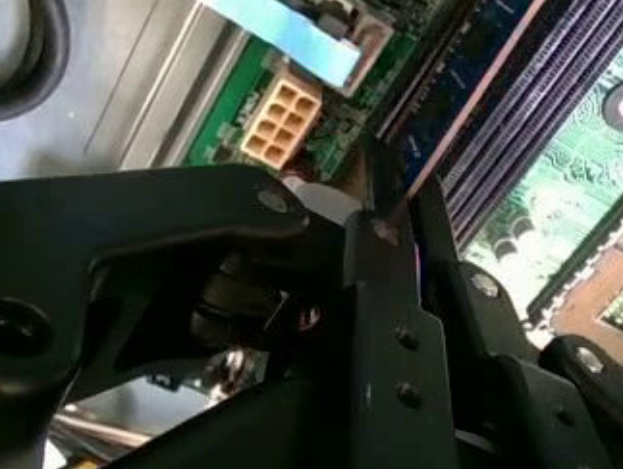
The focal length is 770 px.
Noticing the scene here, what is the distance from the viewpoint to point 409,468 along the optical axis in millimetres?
72

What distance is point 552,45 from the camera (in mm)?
154

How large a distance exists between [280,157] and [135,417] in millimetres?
107

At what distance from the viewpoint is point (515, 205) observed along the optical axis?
181 millimetres

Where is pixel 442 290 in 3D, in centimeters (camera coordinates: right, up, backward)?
(2.1, -0.9, -11.9)

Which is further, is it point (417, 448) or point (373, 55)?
point (373, 55)

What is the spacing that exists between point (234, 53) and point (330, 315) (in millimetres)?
87

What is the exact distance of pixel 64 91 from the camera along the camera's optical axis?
184mm

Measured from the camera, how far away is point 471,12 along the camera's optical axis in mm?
147

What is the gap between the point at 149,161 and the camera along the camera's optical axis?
18.8 cm

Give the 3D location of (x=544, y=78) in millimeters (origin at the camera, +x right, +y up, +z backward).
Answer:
(50, 33, -159)

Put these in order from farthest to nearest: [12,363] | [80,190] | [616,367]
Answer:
1. [616,367]
2. [80,190]
3. [12,363]

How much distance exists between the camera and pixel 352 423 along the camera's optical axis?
0.248 feet

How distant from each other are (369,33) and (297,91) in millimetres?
19

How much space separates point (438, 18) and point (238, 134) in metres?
0.05

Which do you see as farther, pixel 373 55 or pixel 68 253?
pixel 373 55

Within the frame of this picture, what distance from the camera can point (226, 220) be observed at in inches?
3.93

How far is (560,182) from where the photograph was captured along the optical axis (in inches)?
6.99

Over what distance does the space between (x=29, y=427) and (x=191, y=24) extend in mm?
122

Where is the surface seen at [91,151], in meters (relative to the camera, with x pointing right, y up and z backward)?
(-0.054, 0.021, -0.191)

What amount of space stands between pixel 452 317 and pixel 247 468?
0.157 feet

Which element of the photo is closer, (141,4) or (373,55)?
(373,55)

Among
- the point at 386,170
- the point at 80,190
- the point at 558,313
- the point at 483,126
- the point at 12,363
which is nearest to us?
the point at 12,363
